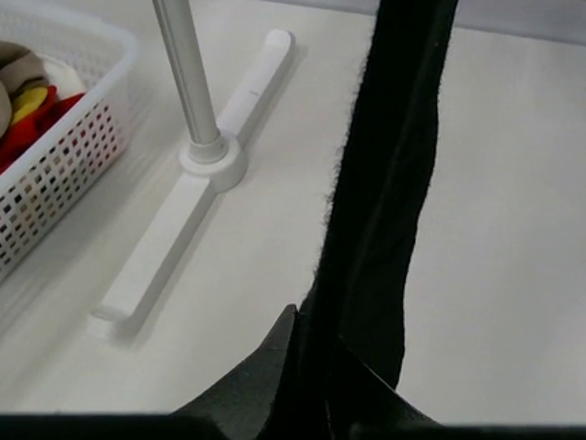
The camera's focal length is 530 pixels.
Measure how far pixel (517, 127) and pixel (192, 303) are from each other. Measure in centimetres.
Answer:
34.1
From the camera's point of view, which is nearer: pixel (462, 417) or pixel (23, 268)?
Answer:
pixel (462, 417)
Tell me which of pixel (267, 14) and pixel (192, 303) sits nearer to the lens.
Answer:
pixel (192, 303)
Depth-wise, which is further back, pixel (523, 416) or pixel (517, 127)?
Answer:
pixel (517, 127)
Let me check the distance from pixel (267, 14) to pixel (523, 416). Measure in centimetres.
Answer:
51.8
